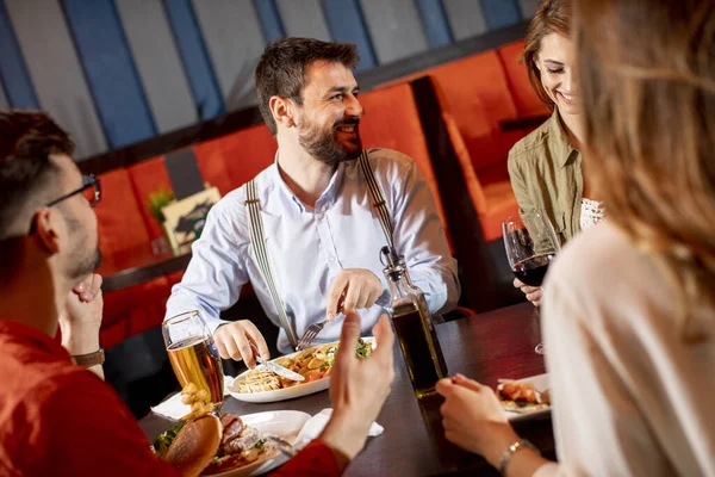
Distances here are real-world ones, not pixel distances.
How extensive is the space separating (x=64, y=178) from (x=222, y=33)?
3360 millimetres

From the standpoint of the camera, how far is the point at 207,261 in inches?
103

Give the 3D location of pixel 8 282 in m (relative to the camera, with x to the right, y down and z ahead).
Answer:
(-0.53, 0.07, 1.09)

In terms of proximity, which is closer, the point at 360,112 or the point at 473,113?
the point at 360,112

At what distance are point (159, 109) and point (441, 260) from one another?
2661 mm

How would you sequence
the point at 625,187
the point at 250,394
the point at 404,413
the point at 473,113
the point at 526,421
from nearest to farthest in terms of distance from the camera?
the point at 625,187, the point at 526,421, the point at 404,413, the point at 250,394, the point at 473,113

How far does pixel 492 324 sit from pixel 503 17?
3.12 metres

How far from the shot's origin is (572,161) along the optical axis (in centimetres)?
226

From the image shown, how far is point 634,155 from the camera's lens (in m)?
0.68

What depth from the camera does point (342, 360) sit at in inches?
45.9

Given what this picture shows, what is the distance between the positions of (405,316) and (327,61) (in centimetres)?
153

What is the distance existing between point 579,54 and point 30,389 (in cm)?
79

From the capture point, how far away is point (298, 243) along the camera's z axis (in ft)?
8.46

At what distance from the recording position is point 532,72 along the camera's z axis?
235cm

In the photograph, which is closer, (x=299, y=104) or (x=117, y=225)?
(x=299, y=104)

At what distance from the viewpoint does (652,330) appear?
65 centimetres

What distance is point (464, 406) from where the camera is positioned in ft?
3.45

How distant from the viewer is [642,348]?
2.18 feet

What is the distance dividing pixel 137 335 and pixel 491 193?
1865 millimetres

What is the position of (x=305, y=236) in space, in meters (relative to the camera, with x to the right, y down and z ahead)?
(-0.18, -0.01, 2.58)

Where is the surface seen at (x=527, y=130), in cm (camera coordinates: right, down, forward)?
(91, -58, 386)

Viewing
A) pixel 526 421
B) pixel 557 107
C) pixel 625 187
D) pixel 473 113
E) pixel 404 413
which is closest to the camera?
pixel 625 187

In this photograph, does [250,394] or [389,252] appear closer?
[389,252]
